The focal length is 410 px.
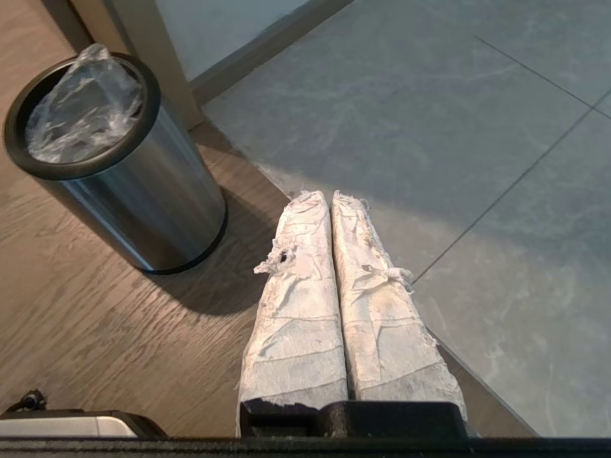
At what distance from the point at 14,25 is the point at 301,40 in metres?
0.80

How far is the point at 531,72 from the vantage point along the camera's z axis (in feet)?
3.11

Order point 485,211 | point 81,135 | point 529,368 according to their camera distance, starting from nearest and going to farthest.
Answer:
point 81,135 → point 529,368 → point 485,211

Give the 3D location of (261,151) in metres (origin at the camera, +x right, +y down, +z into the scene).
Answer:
(-0.096, -0.165, 0.880)

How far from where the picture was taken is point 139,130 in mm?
501

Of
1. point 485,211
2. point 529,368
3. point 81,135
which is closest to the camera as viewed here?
point 81,135

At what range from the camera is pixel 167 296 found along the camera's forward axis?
2.464 ft

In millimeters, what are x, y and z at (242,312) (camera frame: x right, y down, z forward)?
(-114, 149, 734)

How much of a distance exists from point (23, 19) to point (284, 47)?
0.75 metres

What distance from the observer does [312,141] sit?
0.89 m

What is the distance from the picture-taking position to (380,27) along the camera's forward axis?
1.03 metres

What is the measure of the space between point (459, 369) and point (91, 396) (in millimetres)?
620

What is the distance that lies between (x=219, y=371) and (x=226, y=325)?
0.260 feet

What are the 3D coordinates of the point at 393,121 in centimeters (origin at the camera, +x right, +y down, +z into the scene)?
(18.9, -23.4, 90.1)

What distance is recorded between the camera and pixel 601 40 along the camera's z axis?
983 mm

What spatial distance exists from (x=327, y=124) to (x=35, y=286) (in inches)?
26.61

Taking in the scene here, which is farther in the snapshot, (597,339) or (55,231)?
(55,231)

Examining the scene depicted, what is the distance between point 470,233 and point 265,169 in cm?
42.3

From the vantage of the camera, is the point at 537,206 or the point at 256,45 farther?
the point at 256,45

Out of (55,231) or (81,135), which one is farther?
(55,231)

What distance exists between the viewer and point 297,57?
99.3 centimetres

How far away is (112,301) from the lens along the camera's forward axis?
29.59 inches

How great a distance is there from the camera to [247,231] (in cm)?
80.0
